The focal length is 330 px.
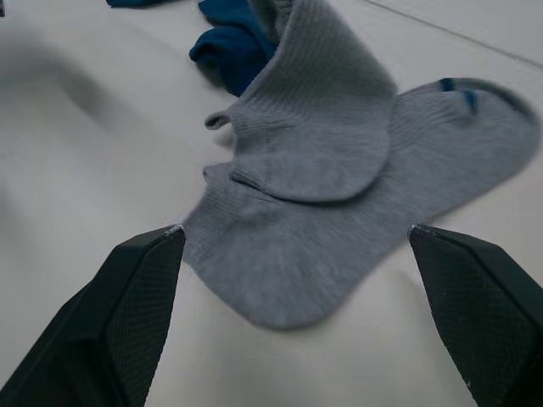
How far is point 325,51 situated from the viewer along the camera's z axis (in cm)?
18.2

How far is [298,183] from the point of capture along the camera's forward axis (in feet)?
0.56

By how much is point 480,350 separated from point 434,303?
0.02m

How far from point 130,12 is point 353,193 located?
31.6cm

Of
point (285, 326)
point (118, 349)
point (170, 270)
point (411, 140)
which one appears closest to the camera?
point (118, 349)

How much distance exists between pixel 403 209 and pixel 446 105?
0.08 metres

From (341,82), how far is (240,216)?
99mm

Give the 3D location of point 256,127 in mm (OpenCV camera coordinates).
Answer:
(-8, -42, 188)

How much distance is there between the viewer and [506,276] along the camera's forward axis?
65 millimetres

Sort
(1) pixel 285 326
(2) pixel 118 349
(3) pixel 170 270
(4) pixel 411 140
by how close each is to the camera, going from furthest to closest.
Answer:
1. (4) pixel 411 140
2. (1) pixel 285 326
3. (3) pixel 170 270
4. (2) pixel 118 349

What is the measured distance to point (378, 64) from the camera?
0.633ft

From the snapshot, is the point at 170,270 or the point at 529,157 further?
the point at 529,157

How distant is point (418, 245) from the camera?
0.320 feet

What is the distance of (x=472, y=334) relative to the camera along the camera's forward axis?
71 mm

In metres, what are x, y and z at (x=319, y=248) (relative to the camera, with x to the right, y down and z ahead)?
(0.022, 0.022, 0.152)

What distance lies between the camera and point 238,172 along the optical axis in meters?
0.17

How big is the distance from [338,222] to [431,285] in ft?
0.23

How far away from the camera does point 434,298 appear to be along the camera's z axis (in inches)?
3.46

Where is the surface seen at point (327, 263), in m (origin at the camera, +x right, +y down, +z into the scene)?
(0.025, 0.028, 0.148)

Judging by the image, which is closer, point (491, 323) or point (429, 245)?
point (491, 323)

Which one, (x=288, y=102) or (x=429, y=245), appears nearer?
(x=429, y=245)

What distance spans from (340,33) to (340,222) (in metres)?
0.10

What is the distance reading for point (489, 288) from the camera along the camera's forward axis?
0.07 meters
